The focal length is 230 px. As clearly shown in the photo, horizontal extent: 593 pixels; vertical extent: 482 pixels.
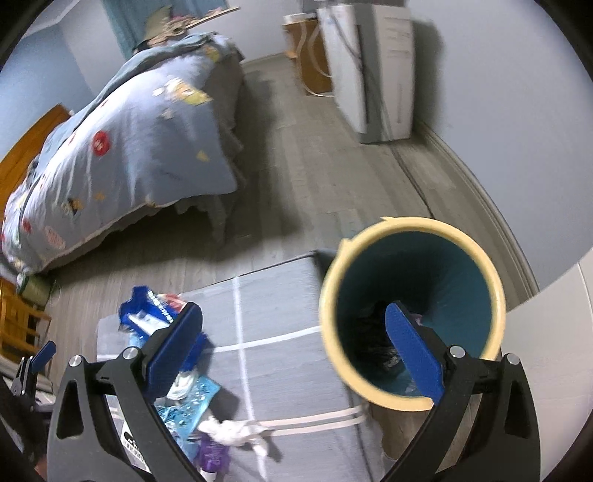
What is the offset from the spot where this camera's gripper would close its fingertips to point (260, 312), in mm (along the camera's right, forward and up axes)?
(-48, 186, -63)

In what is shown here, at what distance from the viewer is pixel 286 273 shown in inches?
13.29

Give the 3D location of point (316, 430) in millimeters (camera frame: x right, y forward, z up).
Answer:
(28, 210, -231)

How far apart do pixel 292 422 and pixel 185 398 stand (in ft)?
0.522

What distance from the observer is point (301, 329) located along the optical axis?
287mm

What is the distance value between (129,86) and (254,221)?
59.7 cm

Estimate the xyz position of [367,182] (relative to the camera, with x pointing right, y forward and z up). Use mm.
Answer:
(244, 714, 202)

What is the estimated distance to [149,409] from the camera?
0.040 m

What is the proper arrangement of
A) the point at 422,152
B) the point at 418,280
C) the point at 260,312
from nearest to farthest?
the point at 260,312 → the point at 418,280 → the point at 422,152

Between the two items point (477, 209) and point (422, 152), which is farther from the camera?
point (422, 152)

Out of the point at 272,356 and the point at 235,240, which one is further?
the point at 235,240

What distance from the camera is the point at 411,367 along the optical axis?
0.244ft

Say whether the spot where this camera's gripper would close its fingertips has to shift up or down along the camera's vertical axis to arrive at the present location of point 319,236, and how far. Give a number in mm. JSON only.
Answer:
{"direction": "up", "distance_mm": 56}

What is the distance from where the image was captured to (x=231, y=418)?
238mm

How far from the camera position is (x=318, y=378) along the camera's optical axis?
0.247m

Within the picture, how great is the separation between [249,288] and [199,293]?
9.2 cm

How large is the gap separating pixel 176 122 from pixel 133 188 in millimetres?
223

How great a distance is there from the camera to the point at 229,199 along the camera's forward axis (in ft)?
2.376

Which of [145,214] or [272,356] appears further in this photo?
[145,214]

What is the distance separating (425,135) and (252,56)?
2.564 m

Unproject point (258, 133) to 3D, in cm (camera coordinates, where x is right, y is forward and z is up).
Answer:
(-17.8, 104.3, 55.2)

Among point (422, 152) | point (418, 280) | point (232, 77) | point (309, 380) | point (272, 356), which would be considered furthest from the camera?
point (232, 77)

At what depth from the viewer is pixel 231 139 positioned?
0.740m

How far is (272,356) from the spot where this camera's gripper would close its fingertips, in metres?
0.189

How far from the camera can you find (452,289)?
32.3 cm

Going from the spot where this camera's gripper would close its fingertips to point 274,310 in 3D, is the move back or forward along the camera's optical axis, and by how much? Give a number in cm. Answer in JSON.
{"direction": "forward", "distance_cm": 18.2}
